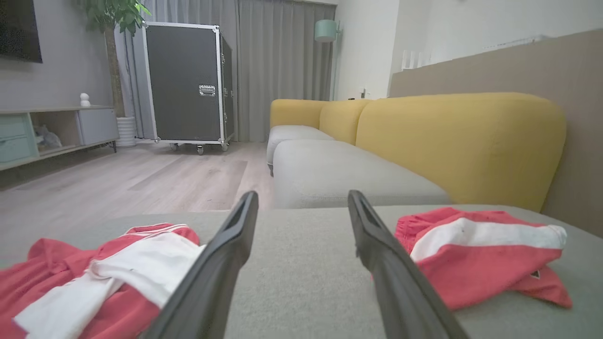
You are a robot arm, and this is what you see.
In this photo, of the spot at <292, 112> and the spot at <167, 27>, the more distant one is the spot at <292, 112>.
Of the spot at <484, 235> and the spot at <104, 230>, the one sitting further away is the spot at <104, 230>.
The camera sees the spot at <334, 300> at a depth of 25.3 centimeters.
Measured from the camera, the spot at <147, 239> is 26.9 centimeters away.
